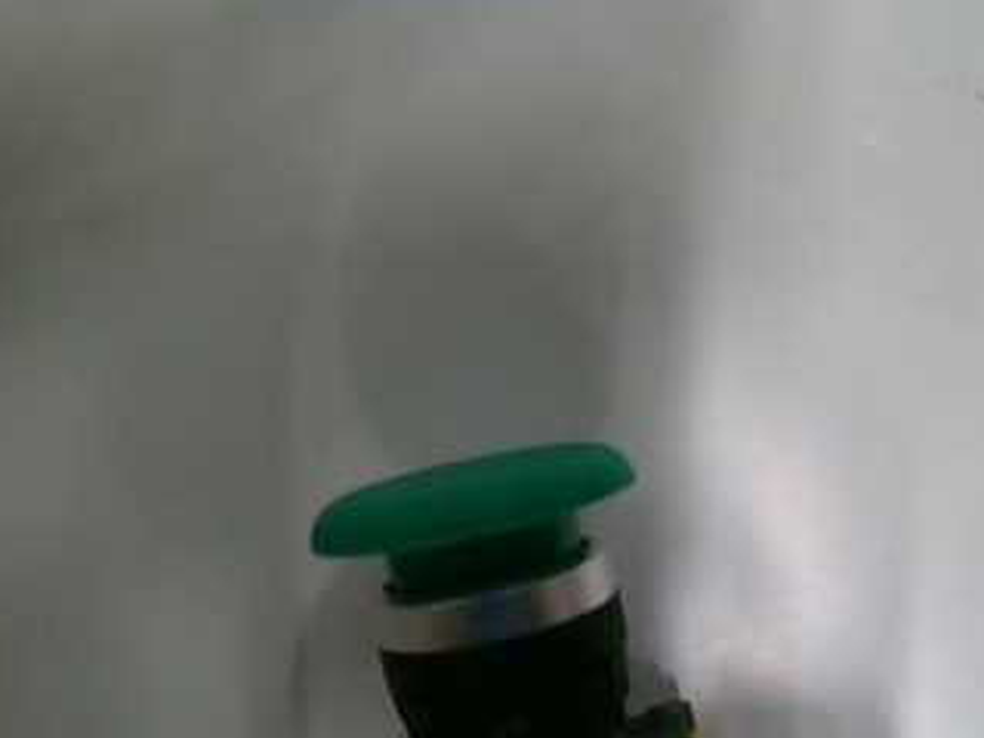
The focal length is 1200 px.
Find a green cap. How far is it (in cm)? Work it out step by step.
Pixel: (470, 526)
Edges: (327, 558), (611, 495)
Apparent size = √((611 − 327)² + (558 − 495)²) = 291 px
Real size ≈ 3.4 cm
Depth = focal length × real size / apparent size = 1200 × 3.4 / 291 = 14.0 cm
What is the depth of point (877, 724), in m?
0.170
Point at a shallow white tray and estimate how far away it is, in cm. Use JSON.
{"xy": [723, 103], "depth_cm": 16.5}
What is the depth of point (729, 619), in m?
0.169
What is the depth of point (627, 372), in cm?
16.6
